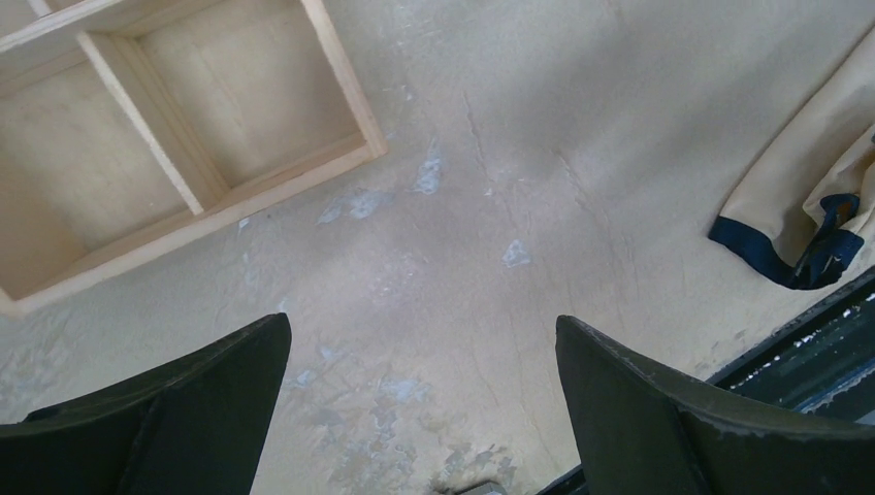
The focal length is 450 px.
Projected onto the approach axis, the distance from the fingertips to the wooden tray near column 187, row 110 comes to 3.9in.
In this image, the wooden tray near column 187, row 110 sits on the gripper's left.
